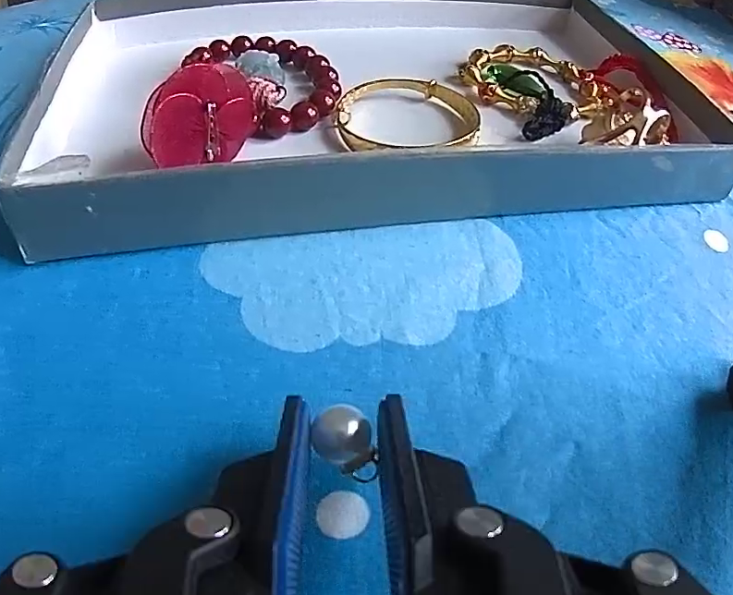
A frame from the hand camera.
<question>depth from camera for the point at (585, 567)
I need it in cm.</question>
<answer>7.2 cm</answer>
<question>How far into the scene is the point at (500, 371), counting from the camera? I need it in cm.</question>
<answer>15.8 cm</answer>
<question>Depth estimate for the point at (260, 363), please. I need it in cm.</question>
<answer>15.4 cm</answer>
